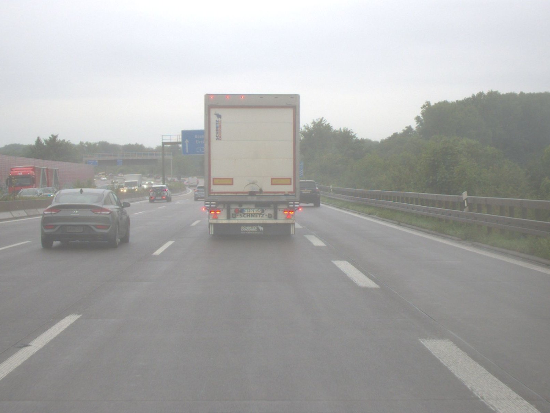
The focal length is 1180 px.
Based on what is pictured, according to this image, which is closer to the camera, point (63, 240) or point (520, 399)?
point (520, 399)

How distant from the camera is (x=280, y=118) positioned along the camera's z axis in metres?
31.1

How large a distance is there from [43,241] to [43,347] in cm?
1526

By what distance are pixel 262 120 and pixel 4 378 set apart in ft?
72.3

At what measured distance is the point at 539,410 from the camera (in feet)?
27.0

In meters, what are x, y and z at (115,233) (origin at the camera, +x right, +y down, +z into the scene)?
(-3.53, 0.60, 26.02)

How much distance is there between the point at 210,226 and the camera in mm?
31137

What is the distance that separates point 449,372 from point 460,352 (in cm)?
125

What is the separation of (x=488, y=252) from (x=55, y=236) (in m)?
9.78

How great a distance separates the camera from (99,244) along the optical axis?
1034 inches

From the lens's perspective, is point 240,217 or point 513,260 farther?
point 240,217

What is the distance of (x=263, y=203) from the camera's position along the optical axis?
3111 cm

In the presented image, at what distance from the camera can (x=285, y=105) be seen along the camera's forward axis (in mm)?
30962

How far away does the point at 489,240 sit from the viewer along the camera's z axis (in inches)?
1163

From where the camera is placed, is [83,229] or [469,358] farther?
[83,229]

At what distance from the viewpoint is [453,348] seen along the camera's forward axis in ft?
36.7

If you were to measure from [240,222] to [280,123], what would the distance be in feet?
9.25

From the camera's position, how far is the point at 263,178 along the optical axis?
3114cm

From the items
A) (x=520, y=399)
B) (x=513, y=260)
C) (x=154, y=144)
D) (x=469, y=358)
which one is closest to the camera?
(x=520, y=399)

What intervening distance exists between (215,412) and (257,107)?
23.4 metres

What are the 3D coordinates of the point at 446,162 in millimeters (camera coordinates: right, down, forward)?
(9697, -2446, 66548)

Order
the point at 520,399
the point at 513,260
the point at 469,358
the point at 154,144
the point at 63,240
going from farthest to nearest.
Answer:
1. the point at 154,144
2. the point at 63,240
3. the point at 513,260
4. the point at 469,358
5. the point at 520,399

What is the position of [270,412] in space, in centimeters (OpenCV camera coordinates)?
(-3, 139, 806)
